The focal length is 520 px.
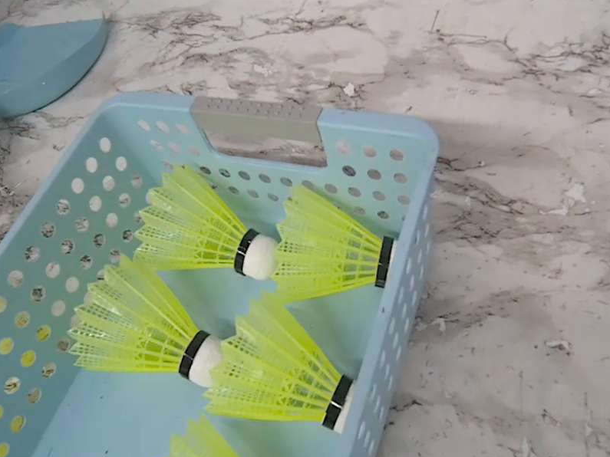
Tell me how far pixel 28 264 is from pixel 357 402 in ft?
0.663

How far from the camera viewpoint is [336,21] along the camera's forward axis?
1.471 feet

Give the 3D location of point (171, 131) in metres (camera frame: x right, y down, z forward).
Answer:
(-0.077, -0.052, 0.317)

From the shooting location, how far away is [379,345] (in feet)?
0.604

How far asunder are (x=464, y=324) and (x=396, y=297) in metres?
0.090

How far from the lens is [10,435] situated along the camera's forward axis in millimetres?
284

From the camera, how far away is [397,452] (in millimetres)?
244

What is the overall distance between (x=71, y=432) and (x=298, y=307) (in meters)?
0.146

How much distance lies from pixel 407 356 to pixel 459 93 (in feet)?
0.614

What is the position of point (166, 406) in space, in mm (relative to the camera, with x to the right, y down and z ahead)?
(-77, 94, 291)

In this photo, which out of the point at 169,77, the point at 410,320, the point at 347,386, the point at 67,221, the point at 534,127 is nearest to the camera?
the point at 347,386

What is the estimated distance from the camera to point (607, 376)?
0.236m

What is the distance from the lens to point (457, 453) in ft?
0.776

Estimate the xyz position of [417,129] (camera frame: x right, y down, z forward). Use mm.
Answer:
(53, -42, 241)

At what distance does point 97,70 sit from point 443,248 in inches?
14.59

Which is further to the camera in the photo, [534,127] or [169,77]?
[169,77]

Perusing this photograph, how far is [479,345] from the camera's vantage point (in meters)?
0.262

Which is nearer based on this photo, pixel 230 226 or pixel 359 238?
pixel 359 238

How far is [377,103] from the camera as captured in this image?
38.2cm

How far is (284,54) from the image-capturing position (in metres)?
0.443

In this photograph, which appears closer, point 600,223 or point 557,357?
point 557,357

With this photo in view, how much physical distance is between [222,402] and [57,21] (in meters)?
0.485

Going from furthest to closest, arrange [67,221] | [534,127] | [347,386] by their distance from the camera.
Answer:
[534,127] > [67,221] > [347,386]
